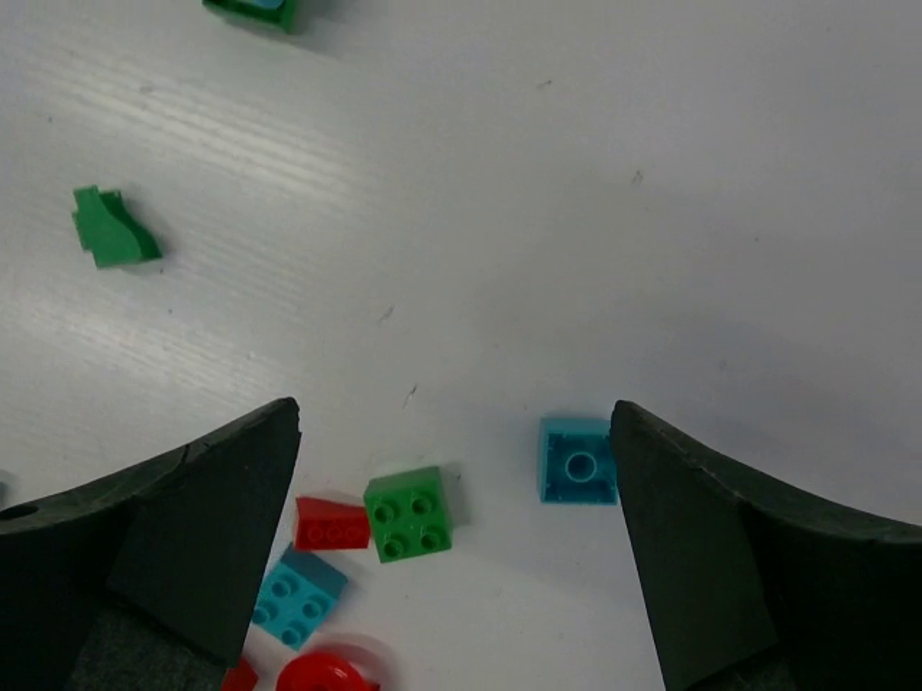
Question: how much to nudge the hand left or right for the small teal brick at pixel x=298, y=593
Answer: 6.9 cm to the left.

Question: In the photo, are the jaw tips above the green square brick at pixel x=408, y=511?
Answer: Yes.

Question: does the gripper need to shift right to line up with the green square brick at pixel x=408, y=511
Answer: No.

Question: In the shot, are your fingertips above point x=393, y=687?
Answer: Yes.

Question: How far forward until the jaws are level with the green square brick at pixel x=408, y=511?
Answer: Approx. 1.6 cm.

